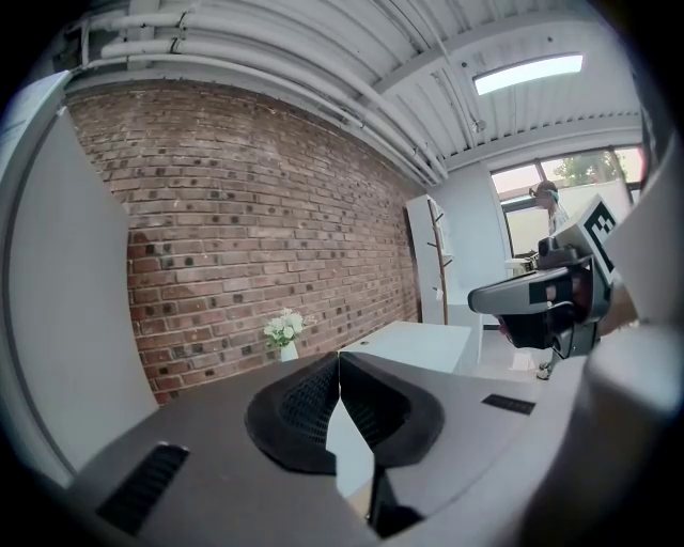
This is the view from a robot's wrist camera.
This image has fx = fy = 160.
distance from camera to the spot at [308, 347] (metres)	0.802
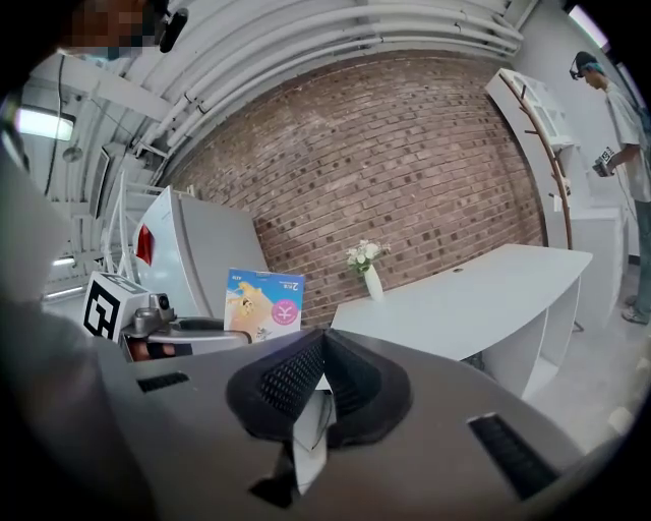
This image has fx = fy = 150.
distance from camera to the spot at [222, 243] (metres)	0.622
